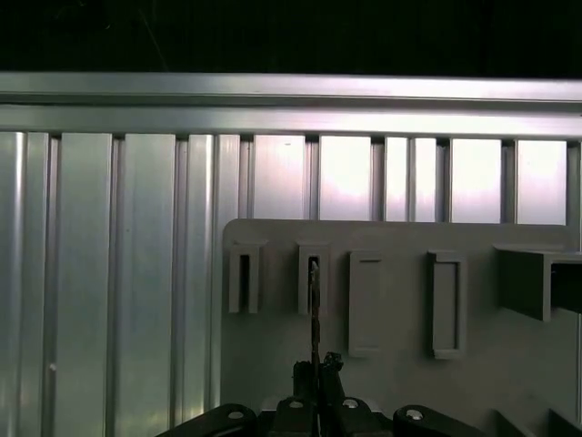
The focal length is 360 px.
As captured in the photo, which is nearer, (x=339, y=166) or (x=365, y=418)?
(x=365, y=418)

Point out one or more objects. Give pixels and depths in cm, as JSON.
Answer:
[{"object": "slotted block", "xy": [304, 280], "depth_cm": 20.6}, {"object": "tray", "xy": [400, 383], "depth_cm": 21.1}, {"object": "ribbed metal table", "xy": [119, 274], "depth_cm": 21.9}]

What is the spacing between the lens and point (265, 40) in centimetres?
101.4

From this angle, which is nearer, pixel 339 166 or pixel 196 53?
pixel 339 166

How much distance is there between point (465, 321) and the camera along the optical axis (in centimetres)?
19.9

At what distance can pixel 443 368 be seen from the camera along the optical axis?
0.690ft

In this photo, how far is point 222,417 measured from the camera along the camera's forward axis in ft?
0.328

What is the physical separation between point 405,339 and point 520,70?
3.624 ft

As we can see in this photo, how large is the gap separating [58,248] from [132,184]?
0.060m

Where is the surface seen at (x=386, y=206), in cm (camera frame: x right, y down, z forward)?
(5.8, -1.0, 21.8)

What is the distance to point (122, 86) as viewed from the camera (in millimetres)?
218

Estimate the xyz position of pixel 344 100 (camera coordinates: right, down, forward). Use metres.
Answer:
(0.033, -0.075, 0.219)

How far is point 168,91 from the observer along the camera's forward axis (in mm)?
218

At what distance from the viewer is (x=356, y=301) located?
7.92 inches

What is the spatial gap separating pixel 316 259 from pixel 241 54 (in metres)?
0.969

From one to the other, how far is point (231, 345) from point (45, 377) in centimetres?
11.9

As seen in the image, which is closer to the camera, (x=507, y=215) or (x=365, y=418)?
(x=365, y=418)

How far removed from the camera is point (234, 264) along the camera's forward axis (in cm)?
19.0
